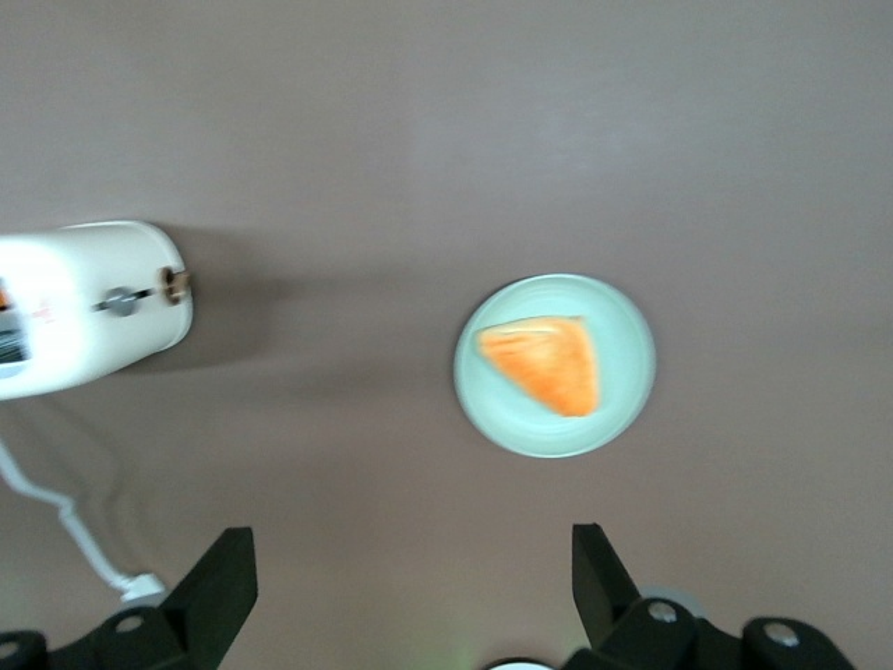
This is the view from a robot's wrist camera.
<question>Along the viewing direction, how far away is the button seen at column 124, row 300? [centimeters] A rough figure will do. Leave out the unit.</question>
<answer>43</answer>
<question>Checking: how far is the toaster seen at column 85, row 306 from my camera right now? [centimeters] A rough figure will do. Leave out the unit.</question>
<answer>42</answer>
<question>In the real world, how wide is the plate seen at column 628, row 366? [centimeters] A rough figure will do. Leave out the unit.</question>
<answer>21</answer>
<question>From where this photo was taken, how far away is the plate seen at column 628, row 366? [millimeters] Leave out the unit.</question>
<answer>562</answer>
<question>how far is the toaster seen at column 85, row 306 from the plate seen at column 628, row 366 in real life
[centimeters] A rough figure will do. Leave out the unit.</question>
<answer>50</answer>
